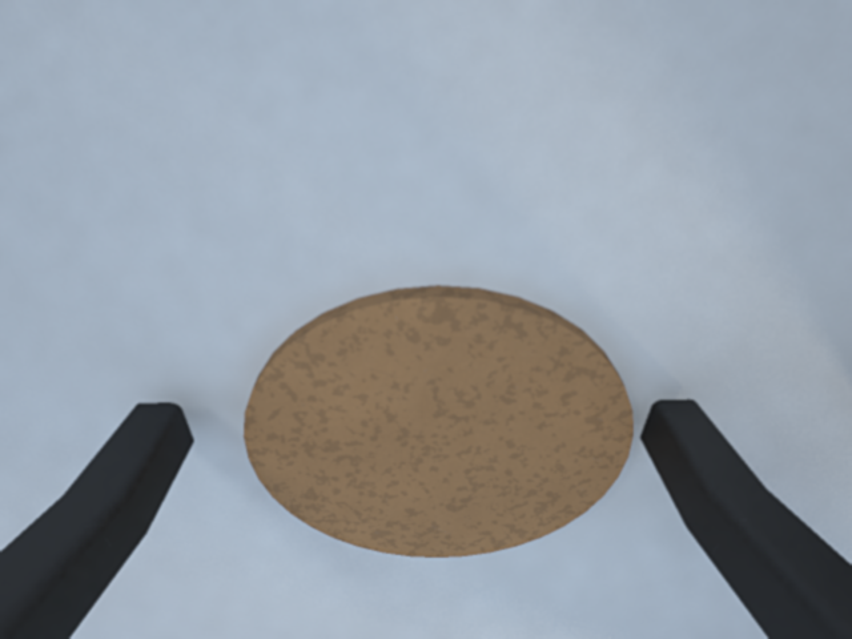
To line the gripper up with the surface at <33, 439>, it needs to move 0.090 metres to the left.
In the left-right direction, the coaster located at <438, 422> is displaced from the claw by 0.004 metres to the right.
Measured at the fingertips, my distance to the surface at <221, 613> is 0.119 metres.
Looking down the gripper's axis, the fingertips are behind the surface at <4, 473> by 0.006 metres.
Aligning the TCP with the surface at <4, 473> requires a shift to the left.
